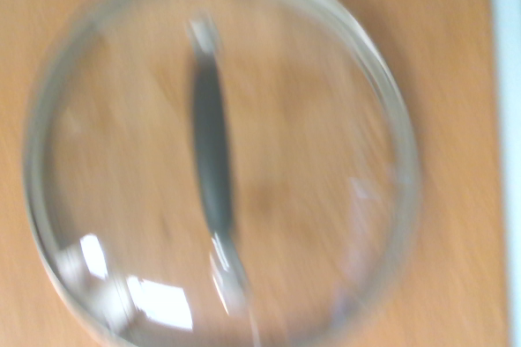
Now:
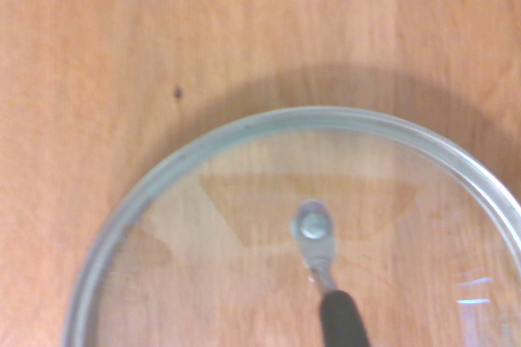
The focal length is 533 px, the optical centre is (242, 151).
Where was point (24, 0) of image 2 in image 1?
out of view
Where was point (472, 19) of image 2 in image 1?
out of view
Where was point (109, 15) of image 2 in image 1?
out of view
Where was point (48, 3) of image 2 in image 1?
out of view
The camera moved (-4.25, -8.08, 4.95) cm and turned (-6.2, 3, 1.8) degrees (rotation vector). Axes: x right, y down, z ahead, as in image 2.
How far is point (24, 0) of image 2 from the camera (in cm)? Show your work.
In image 1: out of view, so can't triangulate
Depth by eye ≈ 18.8 cm
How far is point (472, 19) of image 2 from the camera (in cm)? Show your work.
In image 1: out of view, so can't triangulate
Depth by eye ≈ 19.6 cm
